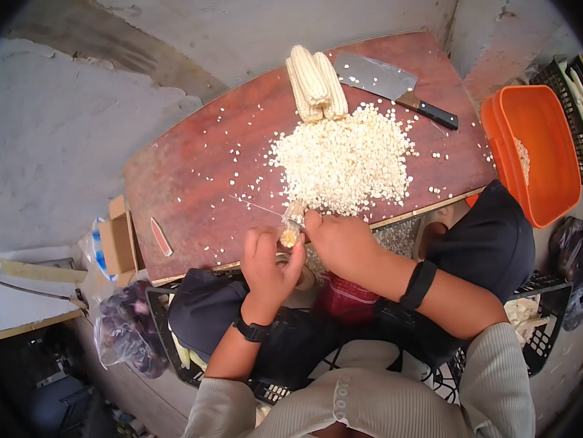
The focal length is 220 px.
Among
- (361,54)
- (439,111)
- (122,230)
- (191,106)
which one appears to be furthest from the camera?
(122,230)

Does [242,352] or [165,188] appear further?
[165,188]

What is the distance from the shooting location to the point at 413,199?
15.32 inches

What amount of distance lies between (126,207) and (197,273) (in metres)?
0.585

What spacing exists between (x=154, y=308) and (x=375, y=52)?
1029 mm

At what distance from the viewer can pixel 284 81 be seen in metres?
0.427

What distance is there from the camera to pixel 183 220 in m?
0.519

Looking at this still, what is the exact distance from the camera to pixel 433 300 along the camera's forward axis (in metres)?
0.219

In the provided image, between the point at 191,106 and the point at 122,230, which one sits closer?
the point at 191,106

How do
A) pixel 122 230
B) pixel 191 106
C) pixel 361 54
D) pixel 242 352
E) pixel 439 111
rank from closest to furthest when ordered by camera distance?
pixel 242 352 → pixel 439 111 → pixel 361 54 → pixel 191 106 → pixel 122 230

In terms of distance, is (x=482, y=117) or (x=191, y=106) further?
(x=191, y=106)

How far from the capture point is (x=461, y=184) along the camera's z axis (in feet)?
1.170

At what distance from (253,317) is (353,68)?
50.7 cm

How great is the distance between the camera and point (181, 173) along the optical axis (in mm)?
508

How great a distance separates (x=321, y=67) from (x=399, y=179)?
0.266m

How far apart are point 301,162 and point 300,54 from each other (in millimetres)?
217

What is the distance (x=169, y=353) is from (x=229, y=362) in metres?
0.611

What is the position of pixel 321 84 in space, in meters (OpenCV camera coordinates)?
(0.051, -0.225, 0.325)

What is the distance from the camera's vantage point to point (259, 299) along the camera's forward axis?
28.8cm

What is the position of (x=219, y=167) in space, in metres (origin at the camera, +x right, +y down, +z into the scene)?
(-0.162, -0.117, 0.478)

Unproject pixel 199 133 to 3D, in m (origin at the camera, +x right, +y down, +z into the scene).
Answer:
(-0.223, -0.211, 0.484)

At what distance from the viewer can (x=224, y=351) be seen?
0.998 feet

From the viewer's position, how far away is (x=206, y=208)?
0.500 metres
